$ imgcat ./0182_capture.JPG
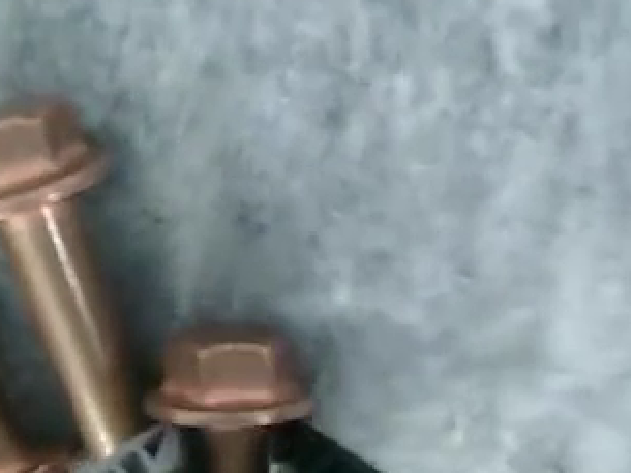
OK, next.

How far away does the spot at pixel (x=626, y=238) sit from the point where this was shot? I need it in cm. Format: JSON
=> {"value_cm": 11.6}
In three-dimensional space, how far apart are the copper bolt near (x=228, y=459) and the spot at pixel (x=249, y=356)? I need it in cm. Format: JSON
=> {"value_cm": 1.4}
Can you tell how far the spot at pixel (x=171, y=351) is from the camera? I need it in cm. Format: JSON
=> {"value_cm": 11.9}
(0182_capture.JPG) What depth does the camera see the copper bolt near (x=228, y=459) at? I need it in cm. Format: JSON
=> {"value_cm": 11.6}
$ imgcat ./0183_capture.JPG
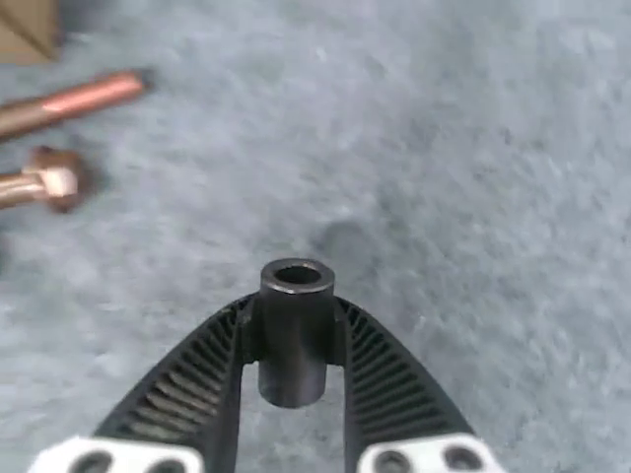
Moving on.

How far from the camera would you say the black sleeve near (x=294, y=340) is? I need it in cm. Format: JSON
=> {"value_cm": 11.3}
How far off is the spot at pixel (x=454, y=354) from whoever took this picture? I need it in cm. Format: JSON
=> {"value_cm": 15.8}
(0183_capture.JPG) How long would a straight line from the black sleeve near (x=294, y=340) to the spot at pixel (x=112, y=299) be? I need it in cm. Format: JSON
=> {"value_cm": 6.9}
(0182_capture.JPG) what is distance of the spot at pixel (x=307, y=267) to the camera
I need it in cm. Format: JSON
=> {"value_cm": 12.0}
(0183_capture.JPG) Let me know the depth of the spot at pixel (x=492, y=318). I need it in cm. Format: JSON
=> {"value_cm": 16.1}
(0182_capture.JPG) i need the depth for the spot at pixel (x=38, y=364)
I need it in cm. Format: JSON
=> {"value_cm": 12.8}
